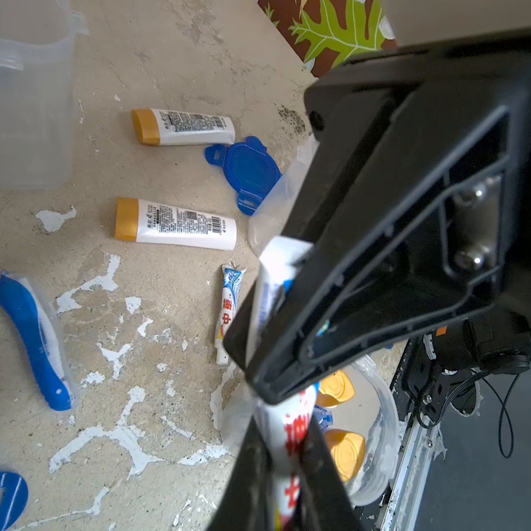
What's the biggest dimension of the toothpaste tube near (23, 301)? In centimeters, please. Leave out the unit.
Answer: 10.1
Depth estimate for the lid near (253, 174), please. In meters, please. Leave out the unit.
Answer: 0.405
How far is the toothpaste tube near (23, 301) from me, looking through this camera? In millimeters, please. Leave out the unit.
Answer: 219
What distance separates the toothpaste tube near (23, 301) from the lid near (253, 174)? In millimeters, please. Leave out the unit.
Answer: 277
